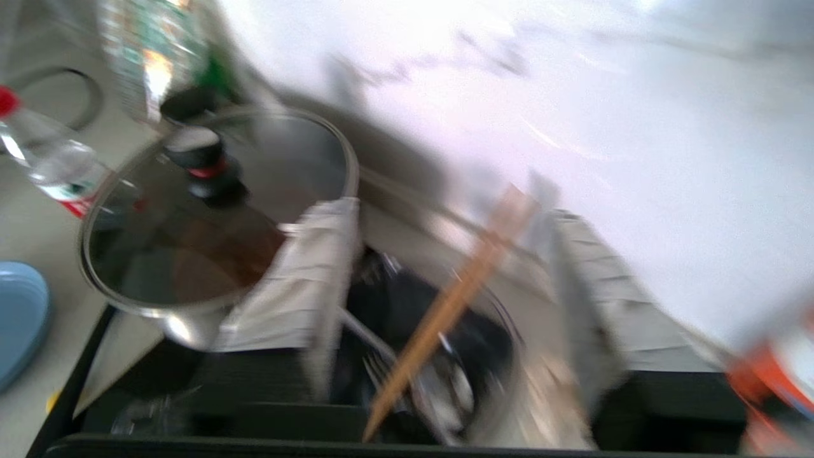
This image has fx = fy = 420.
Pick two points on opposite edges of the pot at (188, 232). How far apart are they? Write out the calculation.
Real size ≈ 27.3 cm
Edges: (117, 306), (304, 112)
Size in pixels = √((304 − 117)² + (306 − 112)²) = 269 px
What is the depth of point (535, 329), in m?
0.421
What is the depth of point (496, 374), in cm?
38.5
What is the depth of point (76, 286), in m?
0.486
